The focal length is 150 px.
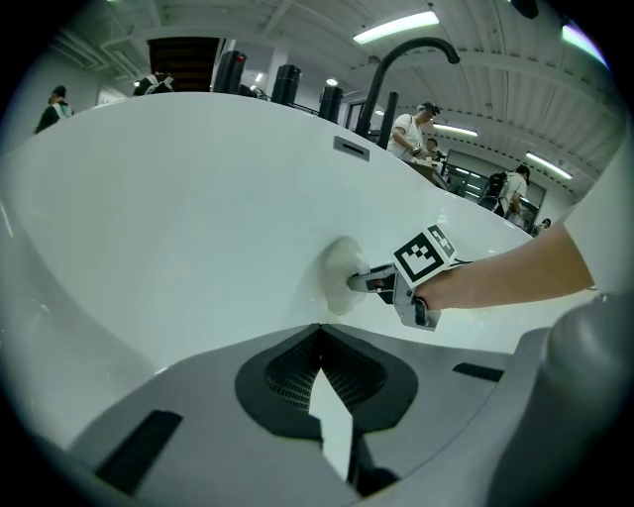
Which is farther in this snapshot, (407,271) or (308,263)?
(308,263)

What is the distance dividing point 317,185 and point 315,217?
57 millimetres

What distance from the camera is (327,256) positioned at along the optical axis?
298 millimetres

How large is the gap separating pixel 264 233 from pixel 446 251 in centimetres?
26.2

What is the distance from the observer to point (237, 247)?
0.687ft

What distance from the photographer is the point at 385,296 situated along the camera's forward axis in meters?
0.253

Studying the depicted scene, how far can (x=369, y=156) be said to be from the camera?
300 millimetres

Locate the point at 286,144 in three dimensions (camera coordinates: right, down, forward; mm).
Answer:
(-49, -170, 202)

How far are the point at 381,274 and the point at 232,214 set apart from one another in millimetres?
251

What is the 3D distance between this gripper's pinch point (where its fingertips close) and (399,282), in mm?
155

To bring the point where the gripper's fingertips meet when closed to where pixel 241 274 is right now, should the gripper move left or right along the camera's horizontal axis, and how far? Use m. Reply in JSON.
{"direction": "left", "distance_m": 0.129}

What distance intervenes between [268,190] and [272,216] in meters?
0.040

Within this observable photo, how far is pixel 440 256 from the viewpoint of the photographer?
15.8 centimetres

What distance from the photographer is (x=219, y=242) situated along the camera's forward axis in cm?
19.4

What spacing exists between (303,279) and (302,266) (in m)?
0.026

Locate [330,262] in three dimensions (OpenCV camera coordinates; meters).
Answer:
(0.025, 0.022, 0.301)

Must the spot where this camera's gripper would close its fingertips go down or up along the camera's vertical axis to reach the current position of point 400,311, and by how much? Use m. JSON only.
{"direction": "down", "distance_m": 0.048}

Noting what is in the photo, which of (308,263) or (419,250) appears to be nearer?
(419,250)

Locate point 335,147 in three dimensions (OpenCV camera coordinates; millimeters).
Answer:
(33, -199, 248)

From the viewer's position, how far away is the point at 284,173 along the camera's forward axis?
217 millimetres

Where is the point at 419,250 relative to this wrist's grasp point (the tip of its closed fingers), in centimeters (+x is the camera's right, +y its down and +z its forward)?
(12.7, -5.6, 6.7)

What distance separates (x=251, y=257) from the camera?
8.79 inches

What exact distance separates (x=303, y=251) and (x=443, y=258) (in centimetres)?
21.5

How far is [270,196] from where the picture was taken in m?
0.217
